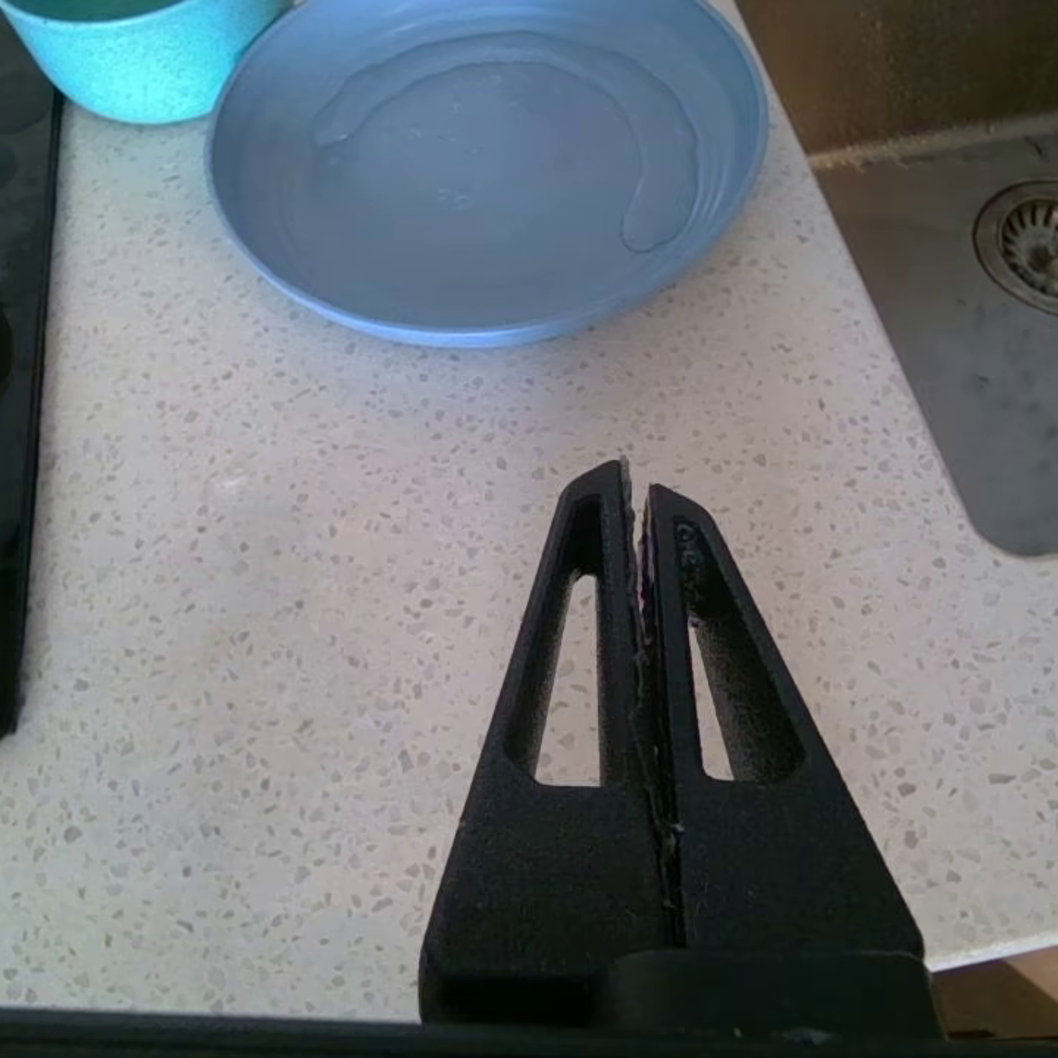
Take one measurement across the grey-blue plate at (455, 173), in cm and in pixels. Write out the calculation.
Actual size ~ 20.2 cm
Edge pixels: (210, 173), (757, 173)
Size in the image = 757 - 210 = 547 px
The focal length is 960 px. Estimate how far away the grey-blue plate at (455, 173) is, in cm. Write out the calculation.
Distance = focal length * actual size / size in the image = 960 * 20.2 / 547 = 35.5 cm
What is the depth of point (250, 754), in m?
0.271
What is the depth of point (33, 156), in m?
0.392
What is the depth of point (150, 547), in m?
0.304
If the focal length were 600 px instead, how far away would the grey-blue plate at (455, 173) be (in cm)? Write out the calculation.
Distance = focal length * actual size / size in the image = 600 * 20.2 / 547 = 22.2 cm
